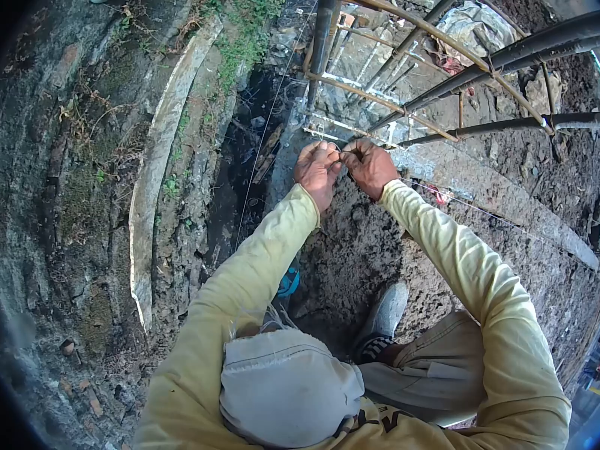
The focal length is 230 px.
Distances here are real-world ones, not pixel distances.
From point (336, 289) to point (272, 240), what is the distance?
29.9 cm

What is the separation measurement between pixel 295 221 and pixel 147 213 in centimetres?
52.4

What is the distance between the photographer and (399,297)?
53.9cm

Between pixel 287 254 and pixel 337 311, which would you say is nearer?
pixel 287 254

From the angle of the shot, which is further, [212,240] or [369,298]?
[212,240]

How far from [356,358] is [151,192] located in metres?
0.753

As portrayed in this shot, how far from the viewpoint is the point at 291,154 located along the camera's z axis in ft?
1.704

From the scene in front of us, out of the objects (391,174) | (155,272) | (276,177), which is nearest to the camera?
(391,174)

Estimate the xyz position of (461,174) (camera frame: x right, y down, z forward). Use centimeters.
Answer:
(47.5, -14.9, 54.6)

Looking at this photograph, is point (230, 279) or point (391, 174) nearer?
point (230, 279)

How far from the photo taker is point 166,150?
614mm

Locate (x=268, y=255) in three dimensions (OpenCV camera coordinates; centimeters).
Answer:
(-4.6, 4.3, 32.8)

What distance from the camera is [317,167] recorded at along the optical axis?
0.384m

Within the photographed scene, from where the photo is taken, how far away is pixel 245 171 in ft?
3.594

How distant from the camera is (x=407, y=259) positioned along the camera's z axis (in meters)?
0.551

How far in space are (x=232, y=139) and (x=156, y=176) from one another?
1.757 feet

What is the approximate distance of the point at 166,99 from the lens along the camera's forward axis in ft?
1.692

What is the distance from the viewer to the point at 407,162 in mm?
541

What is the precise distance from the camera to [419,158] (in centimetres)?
54.2

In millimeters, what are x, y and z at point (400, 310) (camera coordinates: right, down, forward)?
(266, 233, 550)

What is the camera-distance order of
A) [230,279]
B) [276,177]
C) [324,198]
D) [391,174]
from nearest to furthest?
[230,279] < [391,174] < [324,198] < [276,177]

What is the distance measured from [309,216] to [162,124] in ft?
1.774

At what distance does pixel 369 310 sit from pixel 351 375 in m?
0.397
